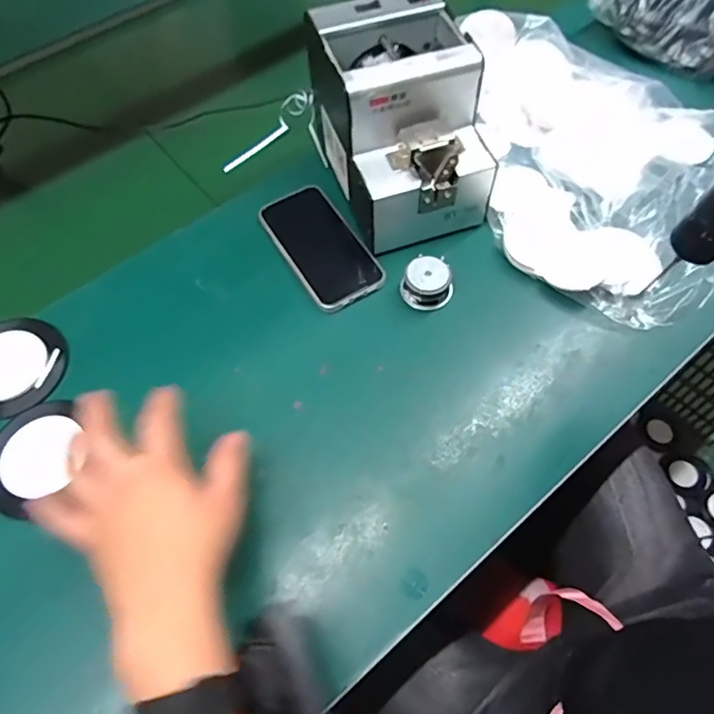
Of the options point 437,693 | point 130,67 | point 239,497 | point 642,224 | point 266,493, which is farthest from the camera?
point 130,67

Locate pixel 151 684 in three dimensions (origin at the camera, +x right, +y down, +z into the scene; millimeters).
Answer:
(-110, 175, 277)

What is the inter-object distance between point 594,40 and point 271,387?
592 millimetres

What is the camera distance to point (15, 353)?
494 millimetres

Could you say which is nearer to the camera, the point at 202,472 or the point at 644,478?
the point at 202,472

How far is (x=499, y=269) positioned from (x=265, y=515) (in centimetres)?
32.4

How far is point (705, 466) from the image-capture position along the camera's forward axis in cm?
114.3

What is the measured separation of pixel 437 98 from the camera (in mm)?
472

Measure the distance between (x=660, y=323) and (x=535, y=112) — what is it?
0.274 meters

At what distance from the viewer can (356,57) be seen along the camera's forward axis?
49.7cm

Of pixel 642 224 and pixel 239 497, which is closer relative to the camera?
pixel 239 497

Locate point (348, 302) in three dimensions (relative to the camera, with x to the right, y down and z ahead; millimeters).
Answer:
(-8, -52, 507)

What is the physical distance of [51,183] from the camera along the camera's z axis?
0.646m

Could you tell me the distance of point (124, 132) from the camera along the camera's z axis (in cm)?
64.0

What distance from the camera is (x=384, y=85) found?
0.441 meters

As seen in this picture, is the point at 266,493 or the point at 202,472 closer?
the point at 202,472

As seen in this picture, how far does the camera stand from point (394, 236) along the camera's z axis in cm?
51.8

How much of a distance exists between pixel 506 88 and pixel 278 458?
0.471 m

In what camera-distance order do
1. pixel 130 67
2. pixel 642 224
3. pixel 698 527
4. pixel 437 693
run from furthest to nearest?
1. pixel 698 527
2. pixel 130 67
3. pixel 642 224
4. pixel 437 693

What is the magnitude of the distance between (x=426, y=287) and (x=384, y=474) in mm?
178

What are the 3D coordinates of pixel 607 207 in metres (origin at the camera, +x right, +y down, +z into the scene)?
(0.255, -0.151, 0.529)

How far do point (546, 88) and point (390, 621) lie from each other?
0.563 metres

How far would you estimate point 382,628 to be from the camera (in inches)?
14.68
